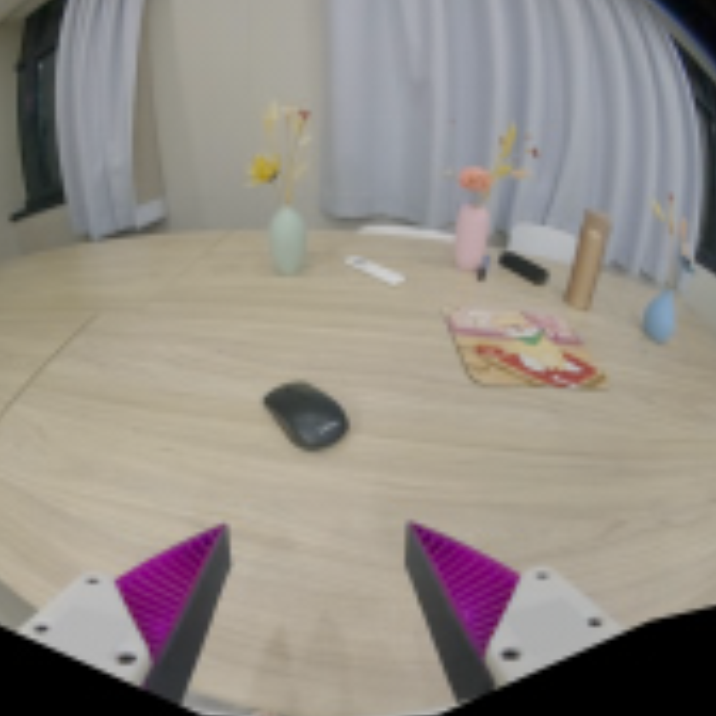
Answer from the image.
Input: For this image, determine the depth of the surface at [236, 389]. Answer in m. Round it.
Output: 0.44
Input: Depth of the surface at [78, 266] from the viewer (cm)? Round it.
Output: 82
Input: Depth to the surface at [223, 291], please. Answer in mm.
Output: 657
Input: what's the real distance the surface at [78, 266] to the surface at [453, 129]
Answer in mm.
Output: 1247
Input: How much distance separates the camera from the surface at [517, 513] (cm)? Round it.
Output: 32
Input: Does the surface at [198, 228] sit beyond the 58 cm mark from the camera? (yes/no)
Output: yes
